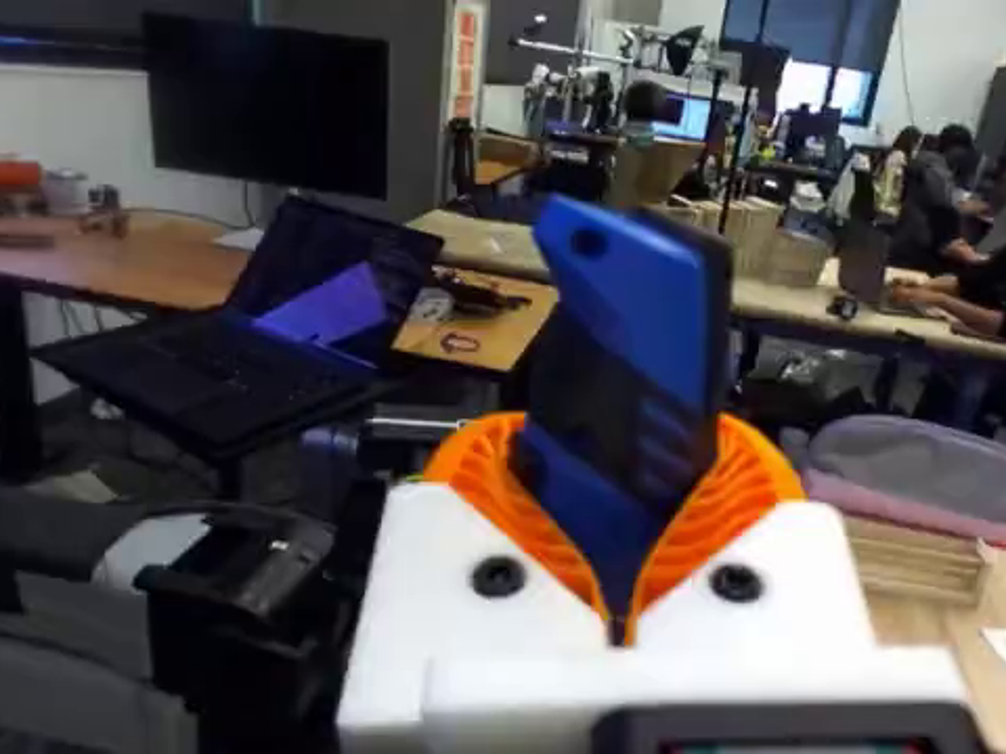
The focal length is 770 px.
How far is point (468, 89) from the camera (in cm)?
297.4
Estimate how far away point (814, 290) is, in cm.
230.2
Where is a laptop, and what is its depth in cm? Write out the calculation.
Pixel: (225, 373)
Endpoints: (133, 415), (430, 235)
Apparent size = sqrt((430 - 133)^2 + (415 - 235)^2) = 347 px
True size ≈ 41.4 cm
Depth = focal length * true size / apparent size = 770 * 41.4 / 347 = 91.9 cm
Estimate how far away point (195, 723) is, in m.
0.332
